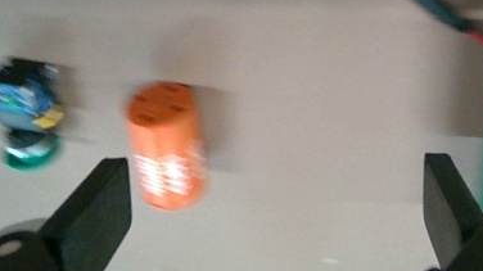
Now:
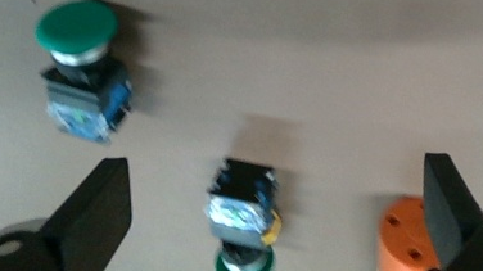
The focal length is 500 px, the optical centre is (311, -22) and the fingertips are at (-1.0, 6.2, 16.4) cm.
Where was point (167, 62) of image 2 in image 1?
out of view
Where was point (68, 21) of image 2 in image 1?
out of view
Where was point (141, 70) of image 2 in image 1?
out of view
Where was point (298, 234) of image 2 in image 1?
[85, 127]
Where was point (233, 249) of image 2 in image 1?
[13, 134]
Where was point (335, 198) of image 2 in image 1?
[108, 90]
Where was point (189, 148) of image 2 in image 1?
out of view
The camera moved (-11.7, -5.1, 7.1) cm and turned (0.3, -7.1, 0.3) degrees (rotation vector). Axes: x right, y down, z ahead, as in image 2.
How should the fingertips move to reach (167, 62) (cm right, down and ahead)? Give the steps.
In image 1: out of view, so can't triangulate
Depth ≈ 28.0 cm
Right of the camera = (x - centre x) * depth / focal length = (167 - 311) * 28.0 / 500 = -8.1 cm
Down from the camera = (y - centre y) * depth / focal length = (62 - (-22)) * 28.0 / 500 = 4.7 cm
Offset = (right, down, depth) - fingertips = (-8.1, 4.7, 28.0) - (-1.0, 6.2, 16.4) = (-7.1, -1.5, 11.6) cm
Between the fingers? no
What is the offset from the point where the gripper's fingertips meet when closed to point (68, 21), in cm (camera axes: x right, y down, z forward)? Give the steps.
In image 1: out of view, so can't triangulate
Depth ≈ 25.4 cm
Right of the camera = (x - centre x) * depth / focal length = (68 - 311) * 25.4 / 500 = -12.3 cm
Down from the camera = (y - centre y) * depth / focal length = (21 - (-22)) * 25.4 / 500 = 2.2 cm
Offset = (right, down, depth) - fingertips = (-12.3, 2.2, 25.4) - (-1.0, 6.2, 16.4) = (-11.3, -4.0, 9.0) cm
Between the fingers? no
